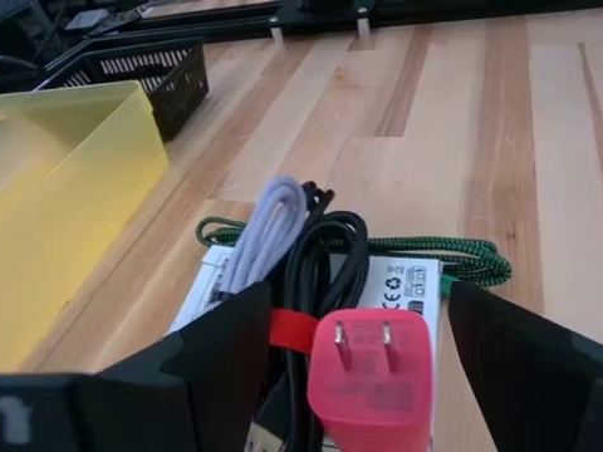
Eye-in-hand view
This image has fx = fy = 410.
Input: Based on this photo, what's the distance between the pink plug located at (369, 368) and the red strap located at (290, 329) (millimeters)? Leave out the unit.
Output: 37
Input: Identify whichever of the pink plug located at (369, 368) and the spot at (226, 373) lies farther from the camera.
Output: pink plug located at (369, 368)
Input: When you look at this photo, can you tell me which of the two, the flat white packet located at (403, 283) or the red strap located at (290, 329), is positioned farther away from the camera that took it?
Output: flat white packet
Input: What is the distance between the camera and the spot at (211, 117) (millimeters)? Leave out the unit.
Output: 405
